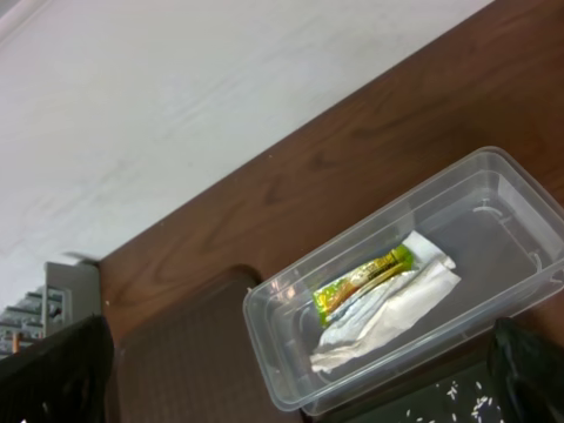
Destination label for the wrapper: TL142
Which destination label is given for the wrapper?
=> The wrapper's destination label is TL142.
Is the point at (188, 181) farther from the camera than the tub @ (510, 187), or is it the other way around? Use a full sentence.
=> In this photo, of the point at (188, 181) and the tub @ (510, 187), the more distant one is the point at (188, 181).
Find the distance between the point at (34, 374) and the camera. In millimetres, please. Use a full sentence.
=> Along the camera's viewing axis, the point at (34, 374) is 71 millimetres out.
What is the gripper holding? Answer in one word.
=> Nothing
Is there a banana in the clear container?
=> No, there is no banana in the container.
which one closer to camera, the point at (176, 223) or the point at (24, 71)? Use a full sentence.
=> Out of the point at (176, 223) and the point at (24, 71), closest to the camera is the point at (24, 71).
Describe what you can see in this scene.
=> A clear plastic container sits on a dark brown wooden surface next to a pale wall or panel. Inside it are a shiny green and gold wrapper and some crumpled white material. A grey object with slots is at the left edge, and dark gripper parts show in the lower corners.
